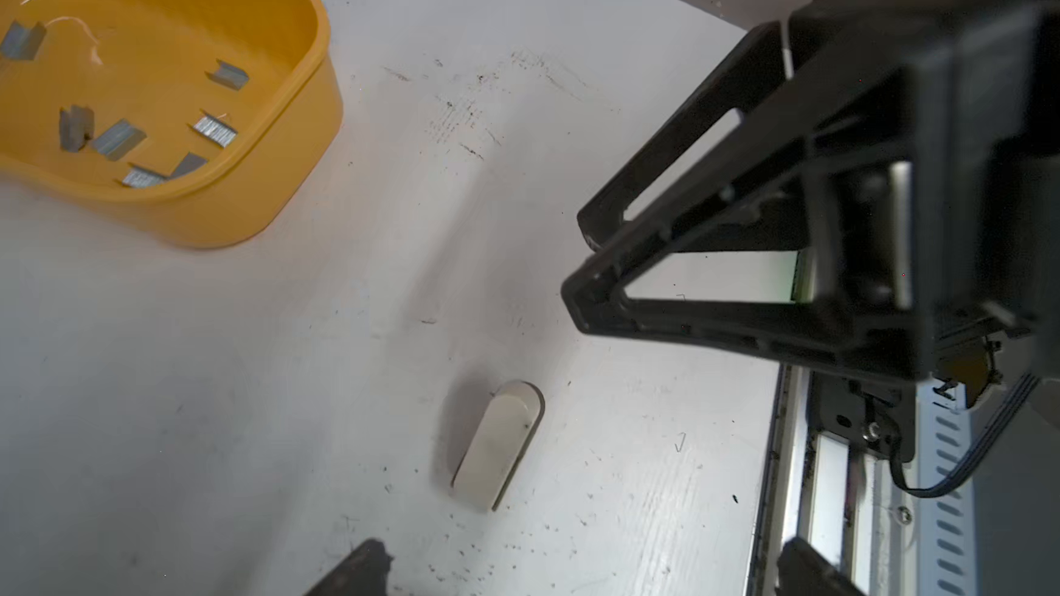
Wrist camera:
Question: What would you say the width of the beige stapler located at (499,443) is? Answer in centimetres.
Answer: 2.8

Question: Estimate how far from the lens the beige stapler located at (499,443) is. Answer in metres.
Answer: 0.219

